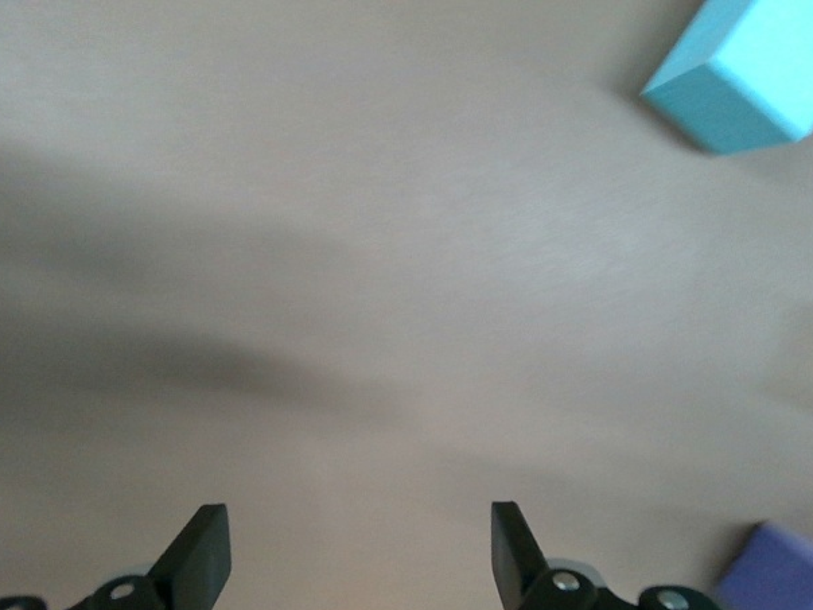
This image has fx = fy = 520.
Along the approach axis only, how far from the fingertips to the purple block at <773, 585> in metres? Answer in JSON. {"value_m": 0.140}
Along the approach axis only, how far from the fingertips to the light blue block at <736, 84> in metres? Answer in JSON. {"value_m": 0.090}
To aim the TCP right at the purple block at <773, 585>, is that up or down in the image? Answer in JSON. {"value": "down"}
